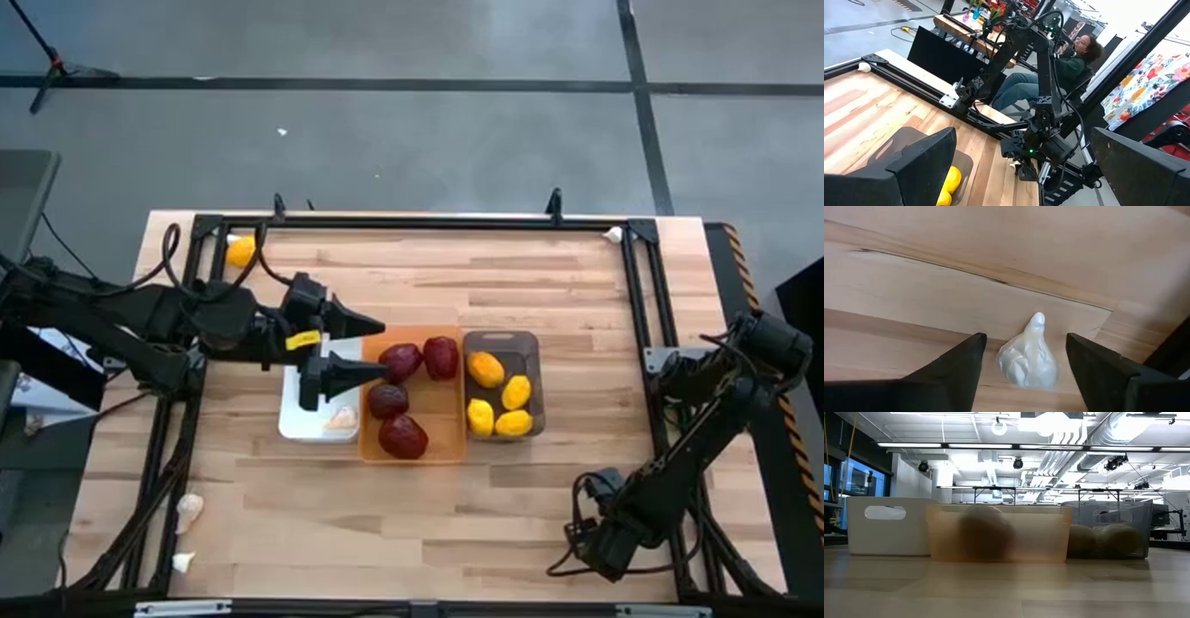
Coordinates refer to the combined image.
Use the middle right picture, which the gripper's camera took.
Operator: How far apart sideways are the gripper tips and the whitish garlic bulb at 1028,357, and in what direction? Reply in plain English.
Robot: With respect to the gripper tips, the lateral displacement of the whitish garlic bulb at 1028,357 is 0.1 inches left.
